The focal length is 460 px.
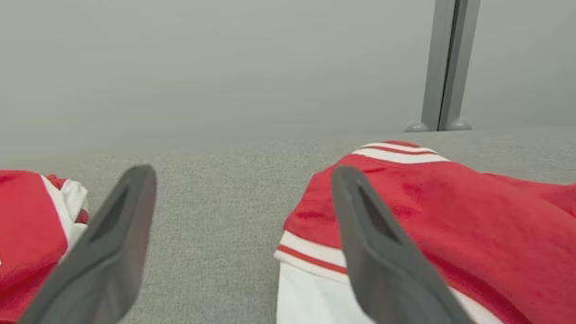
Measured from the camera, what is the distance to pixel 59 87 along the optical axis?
71.0cm

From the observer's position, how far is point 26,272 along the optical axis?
10.22 inches

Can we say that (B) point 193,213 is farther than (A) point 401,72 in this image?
No

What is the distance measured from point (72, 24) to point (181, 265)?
1.738 ft

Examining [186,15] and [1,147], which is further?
[1,147]

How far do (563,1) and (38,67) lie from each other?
80.3cm

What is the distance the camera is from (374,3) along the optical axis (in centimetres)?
67.6

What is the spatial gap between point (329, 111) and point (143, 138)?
0.32 m

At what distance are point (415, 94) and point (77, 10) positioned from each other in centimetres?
53.9

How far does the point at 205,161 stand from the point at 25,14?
447 millimetres

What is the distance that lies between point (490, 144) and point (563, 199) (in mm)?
144

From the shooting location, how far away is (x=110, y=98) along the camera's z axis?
2.379 ft

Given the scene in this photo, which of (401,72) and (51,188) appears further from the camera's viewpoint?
(401,72)

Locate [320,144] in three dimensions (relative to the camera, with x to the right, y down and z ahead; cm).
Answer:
(3.1, -1.7, 45.6)

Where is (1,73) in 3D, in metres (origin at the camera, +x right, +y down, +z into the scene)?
(-0.458, -0.141, 0.694)

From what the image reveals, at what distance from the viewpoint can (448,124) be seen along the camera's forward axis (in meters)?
0.79

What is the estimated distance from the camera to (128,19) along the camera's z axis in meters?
0.67

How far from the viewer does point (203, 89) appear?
72.6 cm

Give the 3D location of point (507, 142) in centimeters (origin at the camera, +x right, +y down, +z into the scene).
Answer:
(20.3, -1.8, 43.8)

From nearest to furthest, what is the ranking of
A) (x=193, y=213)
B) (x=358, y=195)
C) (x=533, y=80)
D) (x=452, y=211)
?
(x=358, y=195) < (x=452, y=211) < (x=193, y=213) < (x=533, y=80)

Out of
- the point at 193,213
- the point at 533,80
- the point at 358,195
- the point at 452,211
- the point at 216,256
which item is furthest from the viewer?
the point at 533,80

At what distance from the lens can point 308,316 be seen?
22.6 cm

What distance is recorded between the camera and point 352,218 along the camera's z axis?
0.09 metres
